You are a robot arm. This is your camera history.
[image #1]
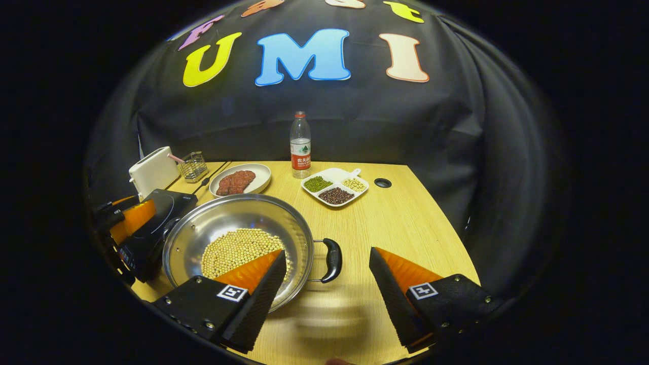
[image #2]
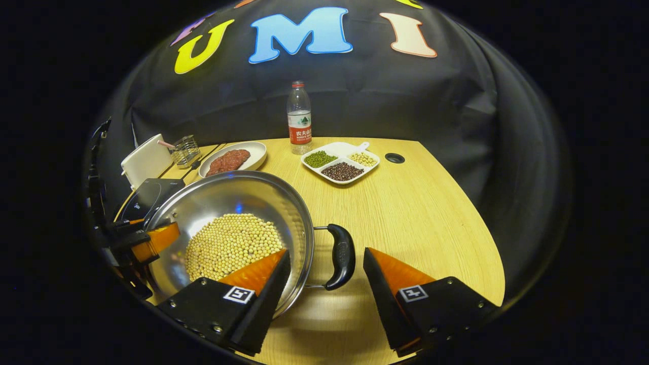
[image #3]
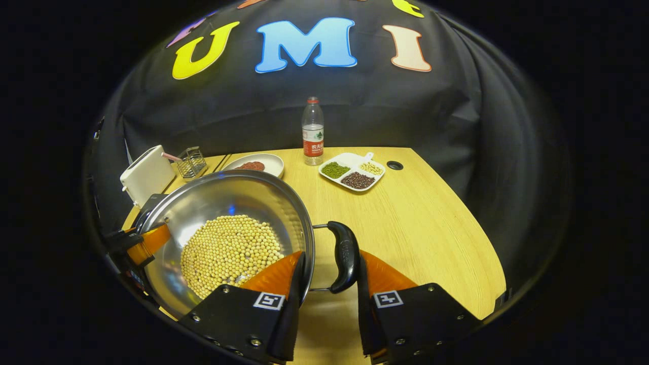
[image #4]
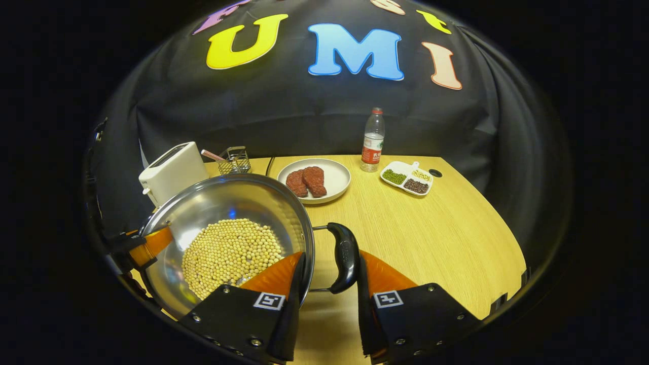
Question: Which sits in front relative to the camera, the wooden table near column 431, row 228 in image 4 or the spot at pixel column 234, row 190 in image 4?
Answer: The spot at pixel column 234, row 190 in image 4.

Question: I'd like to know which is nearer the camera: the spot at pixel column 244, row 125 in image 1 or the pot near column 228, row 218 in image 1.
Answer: The pot near column 228, row 218 in image 1.

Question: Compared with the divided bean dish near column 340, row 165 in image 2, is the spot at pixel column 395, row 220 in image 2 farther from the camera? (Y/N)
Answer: N.

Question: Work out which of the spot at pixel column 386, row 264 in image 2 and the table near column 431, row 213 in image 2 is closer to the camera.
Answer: The spot at pixel column 386, row 264 in image 2.

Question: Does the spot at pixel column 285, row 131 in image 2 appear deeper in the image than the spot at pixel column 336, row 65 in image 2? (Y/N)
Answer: Y.

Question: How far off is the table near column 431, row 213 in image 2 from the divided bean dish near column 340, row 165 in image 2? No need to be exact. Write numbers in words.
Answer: Two hundred twenty-nine millimetres.

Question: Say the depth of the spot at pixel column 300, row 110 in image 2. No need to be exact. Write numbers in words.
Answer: Three hundred sixty-seven millimetres.

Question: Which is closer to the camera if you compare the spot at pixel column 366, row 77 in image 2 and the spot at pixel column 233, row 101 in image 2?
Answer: The spot at pixel column 366, row 77 in image 2.

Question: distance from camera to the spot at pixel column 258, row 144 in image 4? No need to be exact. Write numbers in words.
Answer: Five hundred eighty-seven millimetres.

